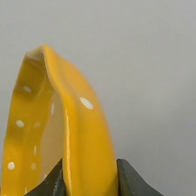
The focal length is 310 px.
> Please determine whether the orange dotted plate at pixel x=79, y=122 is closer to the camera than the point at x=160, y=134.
Yes.
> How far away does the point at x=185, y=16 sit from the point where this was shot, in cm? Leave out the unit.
31.4
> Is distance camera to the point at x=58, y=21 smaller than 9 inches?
No.
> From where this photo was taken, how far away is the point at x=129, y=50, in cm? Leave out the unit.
33.6
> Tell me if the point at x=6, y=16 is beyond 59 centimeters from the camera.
No.
